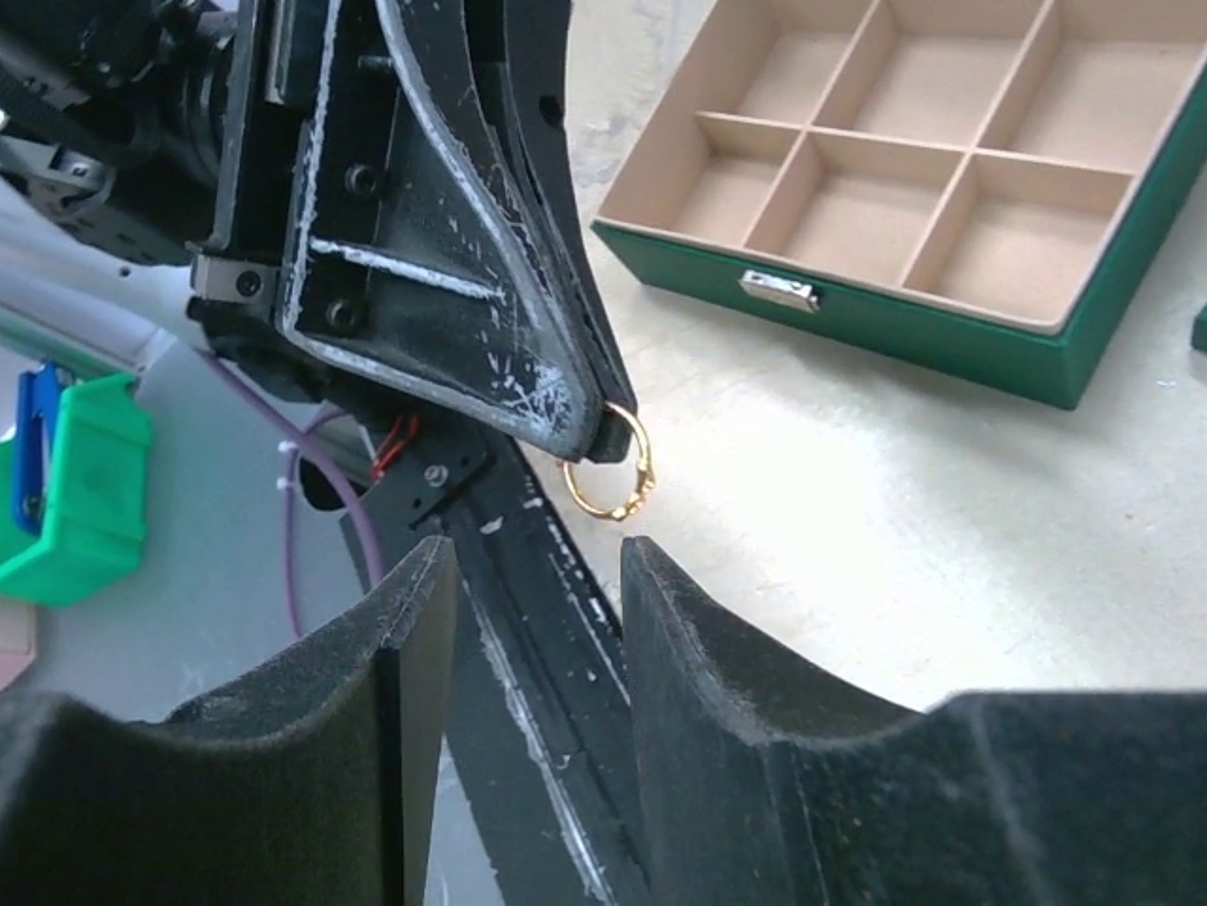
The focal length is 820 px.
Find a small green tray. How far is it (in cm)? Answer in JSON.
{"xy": [55, 567], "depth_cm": 61.6}
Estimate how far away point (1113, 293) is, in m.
0.30
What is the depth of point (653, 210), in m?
0.45
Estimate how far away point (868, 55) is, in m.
0.40
